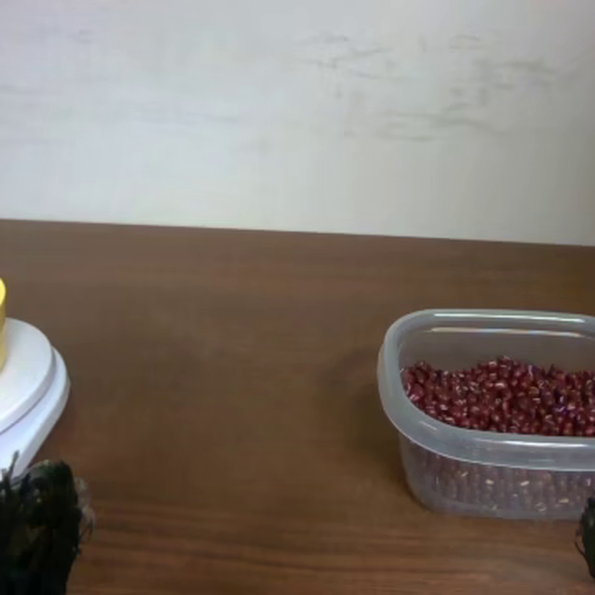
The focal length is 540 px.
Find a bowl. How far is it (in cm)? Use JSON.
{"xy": [485, 473], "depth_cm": 26.1}
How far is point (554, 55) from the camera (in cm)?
52.9
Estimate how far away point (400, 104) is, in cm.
55.7
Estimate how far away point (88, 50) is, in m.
0.537
